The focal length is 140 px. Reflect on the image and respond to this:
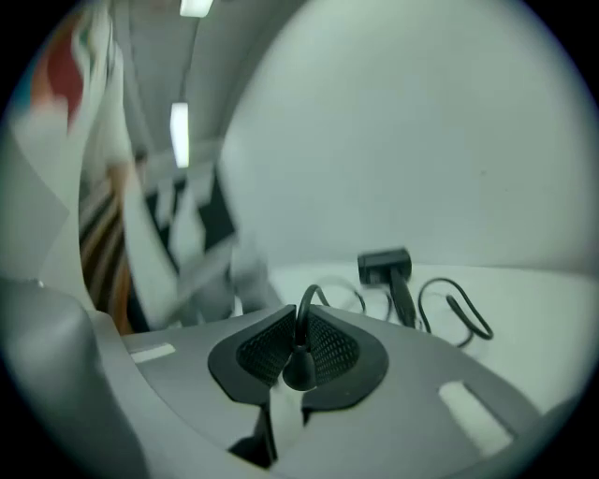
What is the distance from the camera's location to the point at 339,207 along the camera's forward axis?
503 mm

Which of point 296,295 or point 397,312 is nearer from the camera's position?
point 397,312

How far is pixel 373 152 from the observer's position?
0.35m

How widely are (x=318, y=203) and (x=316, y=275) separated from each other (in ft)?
0.99

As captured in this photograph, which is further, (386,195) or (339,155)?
(339,155)

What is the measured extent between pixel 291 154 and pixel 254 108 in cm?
64.6

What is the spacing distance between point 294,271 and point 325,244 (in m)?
0.20

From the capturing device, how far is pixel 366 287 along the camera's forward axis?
0.991 feet

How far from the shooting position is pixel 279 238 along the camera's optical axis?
93.2 cm

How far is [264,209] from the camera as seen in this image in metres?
1.02

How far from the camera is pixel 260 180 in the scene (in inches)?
37.33

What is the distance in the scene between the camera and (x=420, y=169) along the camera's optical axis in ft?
0.88

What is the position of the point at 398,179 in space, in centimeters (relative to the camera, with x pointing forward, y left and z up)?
(32.2, -26.3, 15.5)

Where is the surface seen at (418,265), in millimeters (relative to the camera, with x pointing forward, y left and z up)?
(322, -329, -80)

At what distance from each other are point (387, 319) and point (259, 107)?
123.1cm

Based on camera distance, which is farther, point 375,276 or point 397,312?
point 375,276

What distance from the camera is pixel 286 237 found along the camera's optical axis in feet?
2.81

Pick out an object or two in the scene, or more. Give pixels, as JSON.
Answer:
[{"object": "black plug", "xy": [299, 366]}]
